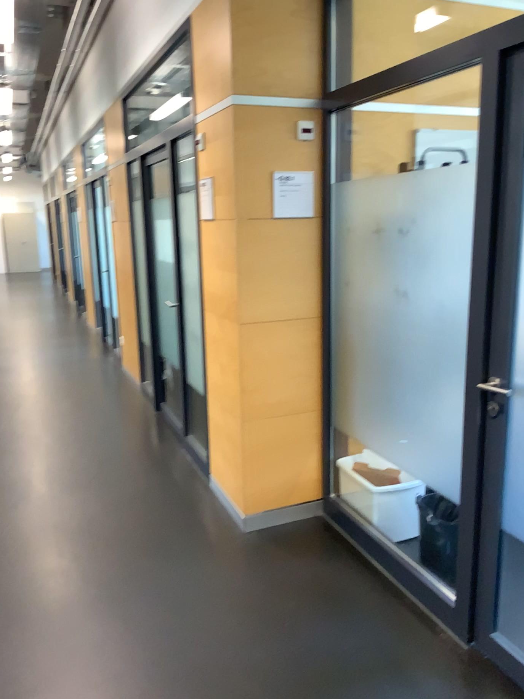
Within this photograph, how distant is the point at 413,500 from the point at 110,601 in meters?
1.44

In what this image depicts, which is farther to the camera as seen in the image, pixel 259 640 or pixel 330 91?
pixel 330 91

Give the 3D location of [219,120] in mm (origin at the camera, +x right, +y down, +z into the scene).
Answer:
(-193, -1035, 2732)

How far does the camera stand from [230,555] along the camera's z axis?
2933 millimetres

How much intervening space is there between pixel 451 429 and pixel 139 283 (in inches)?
127

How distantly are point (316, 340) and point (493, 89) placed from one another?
1.54 m

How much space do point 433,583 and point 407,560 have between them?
0.23 metres

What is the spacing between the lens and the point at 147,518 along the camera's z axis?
10.9 feet

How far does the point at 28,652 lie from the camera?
2301 millimetres

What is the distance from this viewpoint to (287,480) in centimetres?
321

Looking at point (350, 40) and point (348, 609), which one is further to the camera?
point (350, 40)

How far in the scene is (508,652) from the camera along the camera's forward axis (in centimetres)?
223

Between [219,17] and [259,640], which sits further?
[219,17]

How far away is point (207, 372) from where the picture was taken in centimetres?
311

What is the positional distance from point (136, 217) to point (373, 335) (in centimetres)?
277

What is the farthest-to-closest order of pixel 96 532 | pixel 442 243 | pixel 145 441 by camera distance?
pixel 145 441 → pixel 96 532 → pixel 442 243

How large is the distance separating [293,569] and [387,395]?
0.93 m

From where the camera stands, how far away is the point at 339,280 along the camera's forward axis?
3.14 metres

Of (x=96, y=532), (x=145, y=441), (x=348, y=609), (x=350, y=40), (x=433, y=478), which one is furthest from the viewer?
(x=145, y=441)

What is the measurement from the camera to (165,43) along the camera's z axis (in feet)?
11.2

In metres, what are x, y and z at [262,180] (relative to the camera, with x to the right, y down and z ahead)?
(0.00, -0.79, 2.84)

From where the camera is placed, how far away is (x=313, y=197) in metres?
2.97

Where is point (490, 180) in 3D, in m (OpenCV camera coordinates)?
(0.72, -0.53, 1.91)
